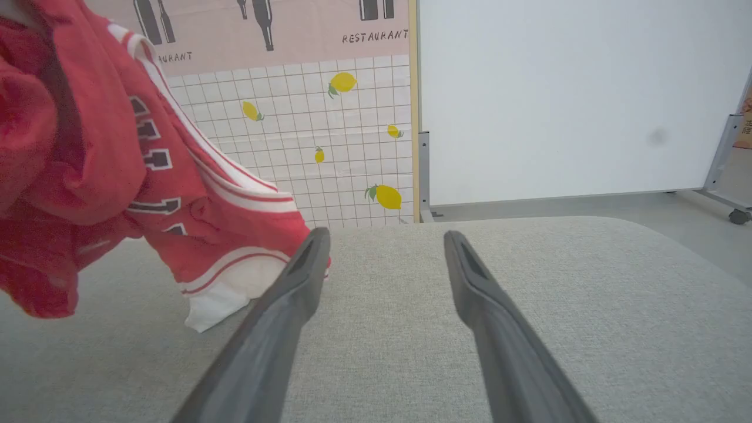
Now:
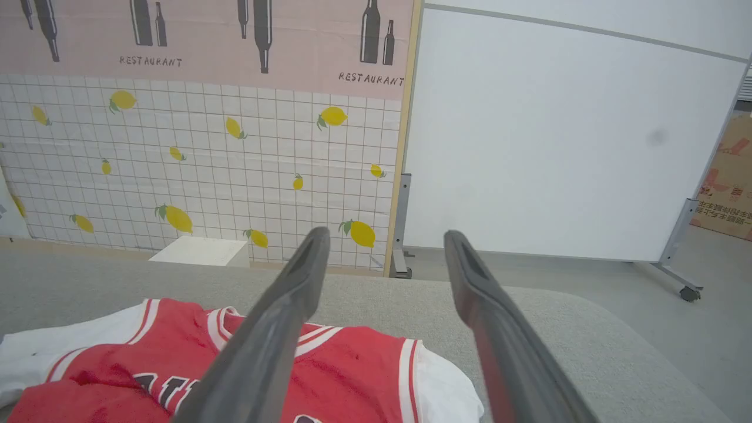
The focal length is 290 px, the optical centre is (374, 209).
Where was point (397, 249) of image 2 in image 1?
[424, 210]
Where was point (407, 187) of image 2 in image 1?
[426, 145]
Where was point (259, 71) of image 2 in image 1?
[265, 49]
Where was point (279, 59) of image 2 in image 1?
[282, 33]
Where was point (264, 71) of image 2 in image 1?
[270, 49]
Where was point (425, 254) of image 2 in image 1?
[454, 212]
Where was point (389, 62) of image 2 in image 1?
[390, 15]
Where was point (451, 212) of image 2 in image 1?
[475, 165]
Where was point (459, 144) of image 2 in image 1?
[475, 92]
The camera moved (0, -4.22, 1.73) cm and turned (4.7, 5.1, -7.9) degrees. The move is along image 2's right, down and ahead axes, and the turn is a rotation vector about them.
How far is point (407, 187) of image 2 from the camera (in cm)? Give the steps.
Match in image 1: (426, 145)
Lens distortion: small
Corrected for the turn = (426, 145) rotated by (-4.7, -5.1, 7.9) degrees = (406, 176)
Disparity in y = 176 - 187 = -11 px
Pixels from centre = 176 - 209 = -33 px
Depth = (focal length * move down - pixels from centre * move ahead) / disparity = (290 * (-4.22) - (-33) * 1.73) / (-11) = (-1223.8 - (-57.09)) / (-11) = -1166.71 / (-11) = 106.1 cm
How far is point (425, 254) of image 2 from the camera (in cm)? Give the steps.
Match in image 1: (454, 212)
Lens distortion: small
Corrected for the turn = (454, 212) rotated by (-4.7, -5.1, 7.9) degrees = (424, 245)
Disparity in y = 245 - 254 = -9 px, too small to triangulate
Depth by eye ≈ 118.4 cm
